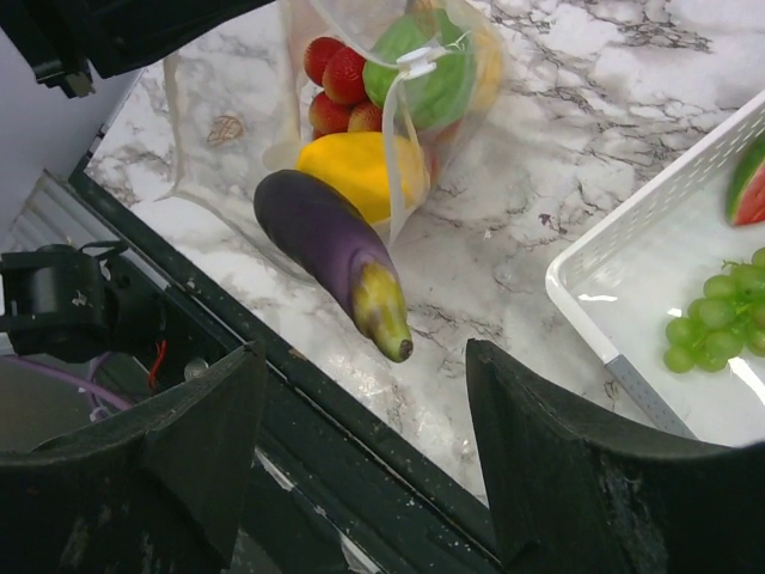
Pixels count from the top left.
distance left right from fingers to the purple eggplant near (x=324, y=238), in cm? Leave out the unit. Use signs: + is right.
-2.3

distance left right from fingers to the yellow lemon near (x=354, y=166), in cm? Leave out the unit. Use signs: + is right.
-1.4

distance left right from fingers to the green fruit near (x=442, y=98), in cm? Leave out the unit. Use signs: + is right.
4.1

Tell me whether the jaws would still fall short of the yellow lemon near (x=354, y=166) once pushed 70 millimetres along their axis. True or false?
True

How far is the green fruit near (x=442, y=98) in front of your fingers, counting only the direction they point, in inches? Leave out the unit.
7.4

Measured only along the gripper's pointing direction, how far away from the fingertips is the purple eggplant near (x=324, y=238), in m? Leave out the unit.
0.080

